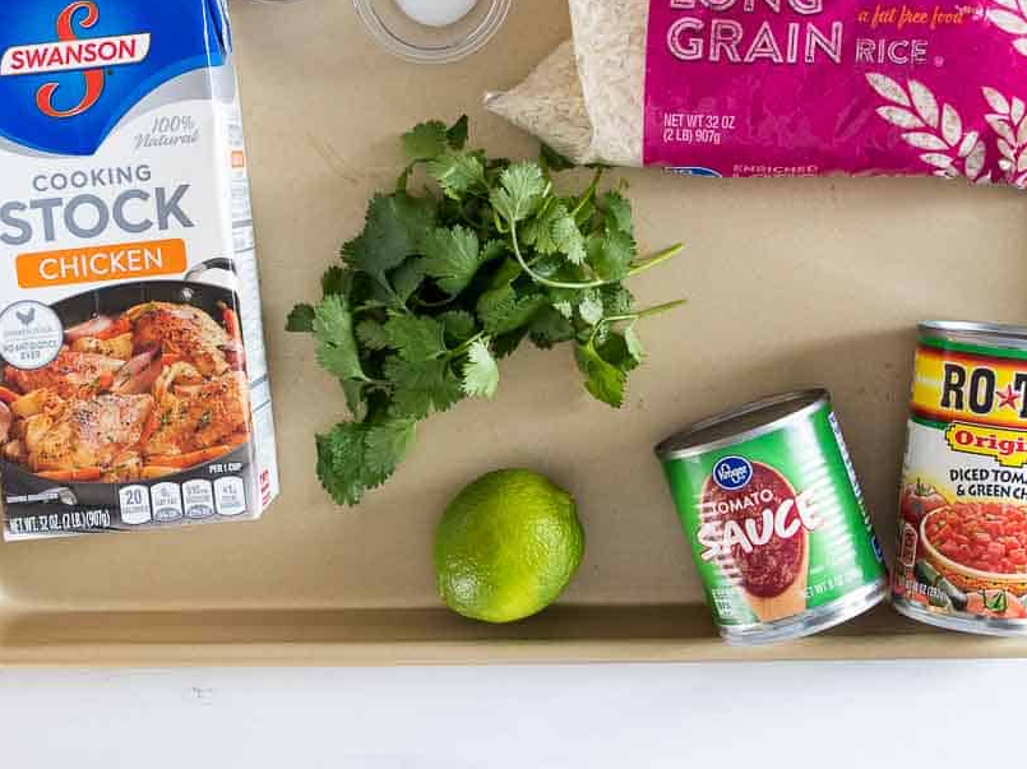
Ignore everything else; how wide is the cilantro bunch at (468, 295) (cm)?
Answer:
Something like 12.0 cm.
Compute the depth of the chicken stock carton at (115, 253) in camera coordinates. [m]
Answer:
Estimated at 0.540 m.
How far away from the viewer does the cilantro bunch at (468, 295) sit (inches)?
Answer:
Approximately 21.8 in.
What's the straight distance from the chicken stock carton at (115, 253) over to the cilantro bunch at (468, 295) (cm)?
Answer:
Straight line: 12.4 cm.
